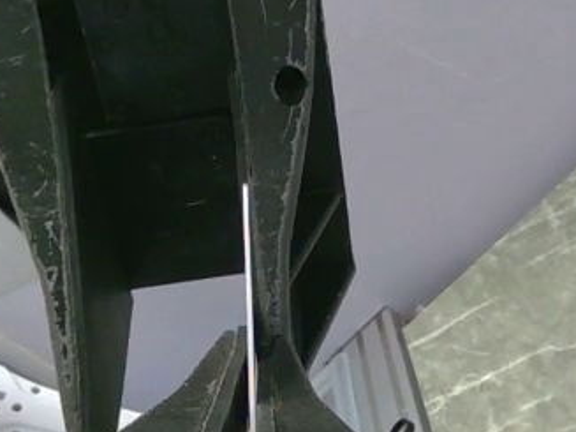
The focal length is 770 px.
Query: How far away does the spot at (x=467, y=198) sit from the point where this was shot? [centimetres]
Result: 72.7 centimetres
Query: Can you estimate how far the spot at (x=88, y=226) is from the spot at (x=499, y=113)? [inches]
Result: 22.2 inches
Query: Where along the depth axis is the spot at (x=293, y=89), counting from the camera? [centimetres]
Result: 17.8 centimetres
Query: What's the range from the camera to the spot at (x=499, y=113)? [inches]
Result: 27.2 inches
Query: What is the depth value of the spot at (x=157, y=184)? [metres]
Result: 0.211 metres
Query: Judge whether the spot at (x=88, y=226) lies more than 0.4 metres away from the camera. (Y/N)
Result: N
